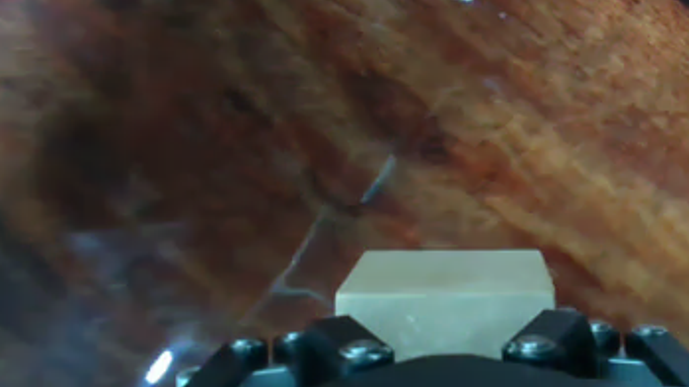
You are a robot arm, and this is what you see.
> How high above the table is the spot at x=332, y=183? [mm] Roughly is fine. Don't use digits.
Zero millimetres
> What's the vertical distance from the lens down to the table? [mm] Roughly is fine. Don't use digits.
Five hundred eight millimetres
